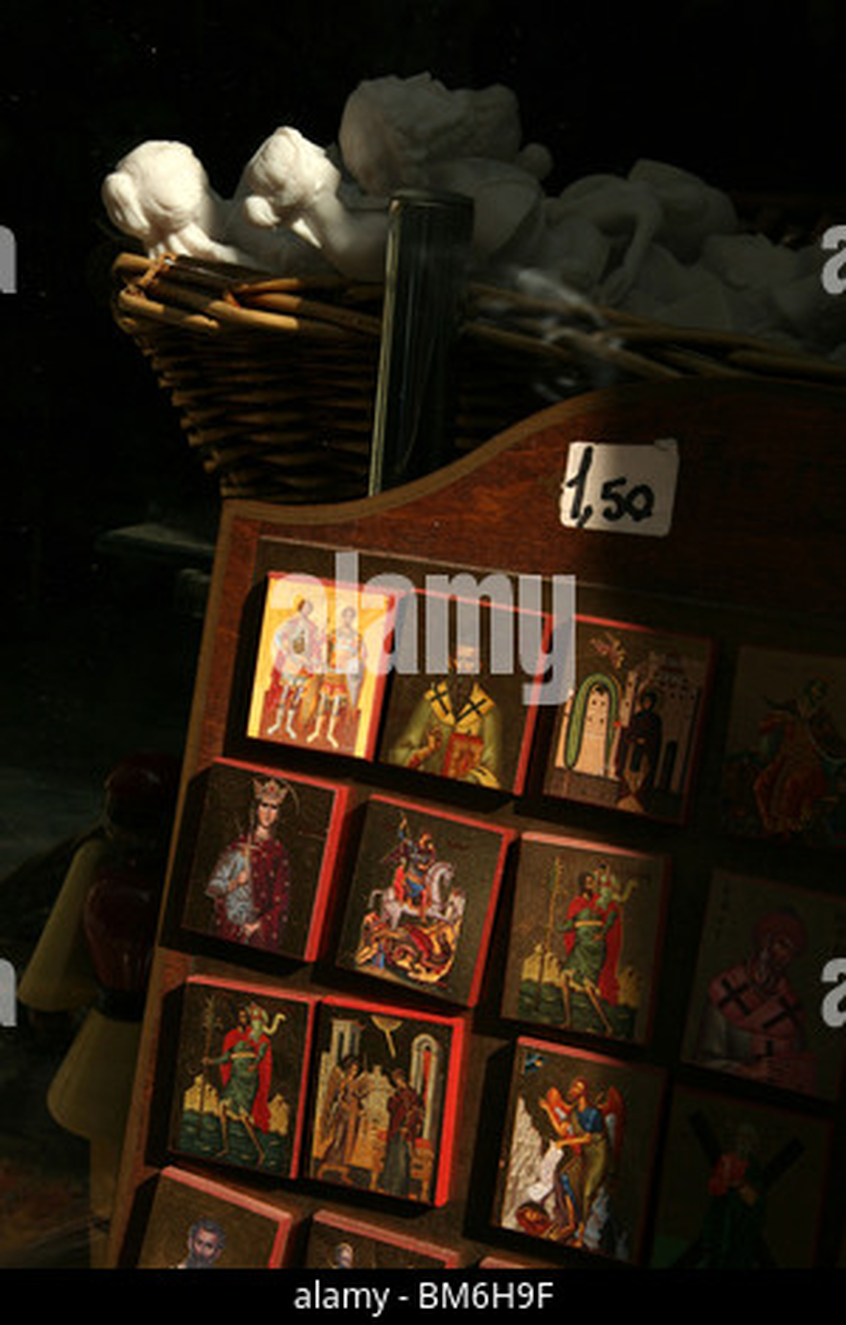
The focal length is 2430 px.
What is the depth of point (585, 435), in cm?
75.4
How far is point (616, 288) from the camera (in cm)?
83.5
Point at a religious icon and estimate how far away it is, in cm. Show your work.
Location: (579, 1148)
Edge pixels: (573, 1050), (582, 1250)
Apparent size = sqrt((582 - 573)**2 + (1250 - 1050)**2) = 200 px
Actual size ~ 6.2 cm
Distance = focal length * actual size / apparent size = 2430 * 6.2 / 200 = 75.3 cm
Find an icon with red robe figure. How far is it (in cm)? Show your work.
Location: (241, 1075)
Edge pixels: (241, 988), (241, 1165)
Apparent size = 1165 - 988 = 177 px
Actual size ~ 5.8 cm
Distance = focal length * actual size / apparent size = 2430 * 5.8 / 177 = 79.6 cm
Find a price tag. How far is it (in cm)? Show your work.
Location: (621, 489)
Edge pixels: (562, 491), (675, 483)
Apparent size = sqrt((675 - 562)**2 + (491 - 483)**2) = 113 px
Actual size ~ 3.5 cm
Distance = focal length * actual size / apparent size = 2430 * 3.5 / 113 = 75.3 cm
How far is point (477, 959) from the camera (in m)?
0.76
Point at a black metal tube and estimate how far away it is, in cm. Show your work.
Location: (421, 334)
Edge pixels: (404, 480), (435, 193)
Apparent size = sqrt((435 - 404)**2 + (480 - 193)**2) = 289 px
Actual size ~ 9.5 cm
Distance = focal length * actual size / apparent size = 2430 * 9.5 / 289 = 79.9 cm
